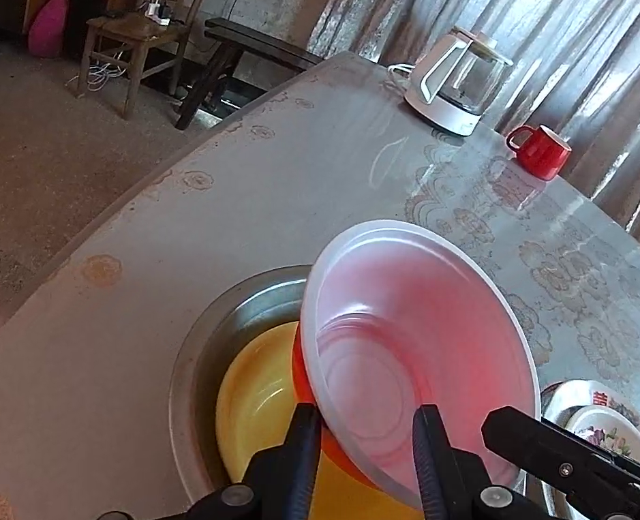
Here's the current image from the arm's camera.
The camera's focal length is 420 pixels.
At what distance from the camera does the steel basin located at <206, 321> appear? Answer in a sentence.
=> The range from the camera to the steel basin located at <206, 321> is 177 mm.
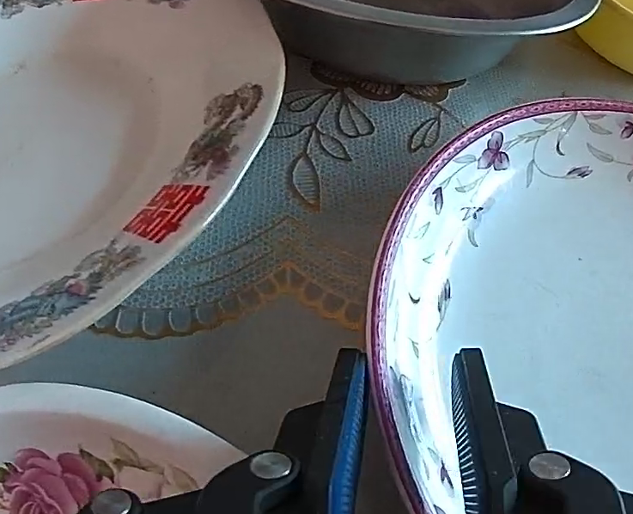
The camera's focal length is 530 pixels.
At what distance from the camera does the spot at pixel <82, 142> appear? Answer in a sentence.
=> The range from the camera to the spot at pixel <82, 142> is 184 mm.
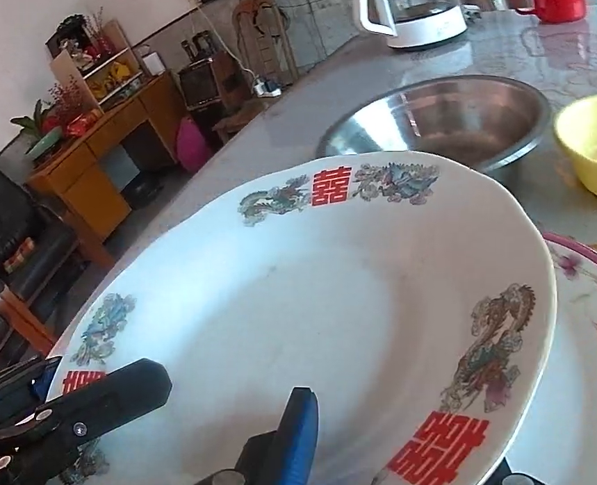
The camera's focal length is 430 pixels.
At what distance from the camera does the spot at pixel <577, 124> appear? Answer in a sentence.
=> The range from the camera to the spot at pixel <577, 124> is 248 mm.
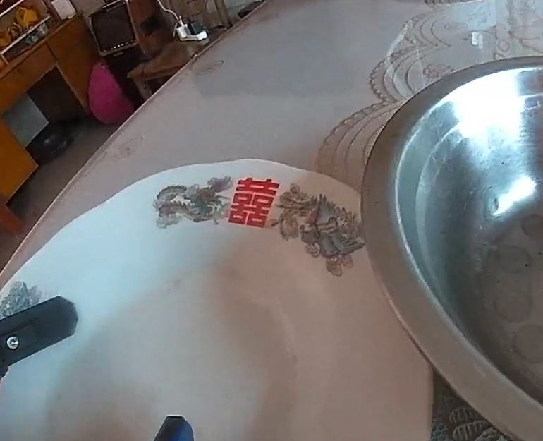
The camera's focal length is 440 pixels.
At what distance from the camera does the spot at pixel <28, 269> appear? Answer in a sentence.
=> The range from the camera to the spot at pixel <28, 269> is 191 mm.
